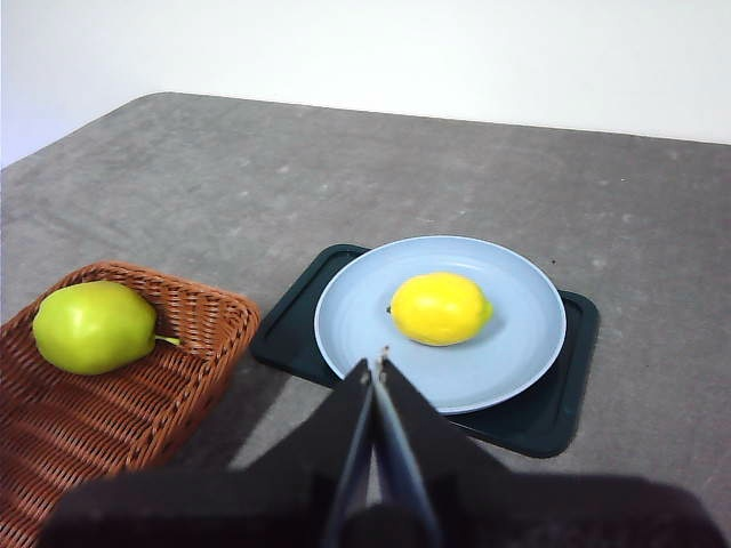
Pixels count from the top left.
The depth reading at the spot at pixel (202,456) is 37.3 cm.
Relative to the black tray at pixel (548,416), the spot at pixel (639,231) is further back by 16.0 cm.
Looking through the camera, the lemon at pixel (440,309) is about 38.5 cm away.
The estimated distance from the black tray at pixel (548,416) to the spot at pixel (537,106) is 49.1 cm.
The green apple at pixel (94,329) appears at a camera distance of 38.4 cm.
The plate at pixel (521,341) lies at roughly 41.1 cm from the camera.
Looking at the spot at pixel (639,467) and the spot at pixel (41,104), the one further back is the spot at pixel (41,104).
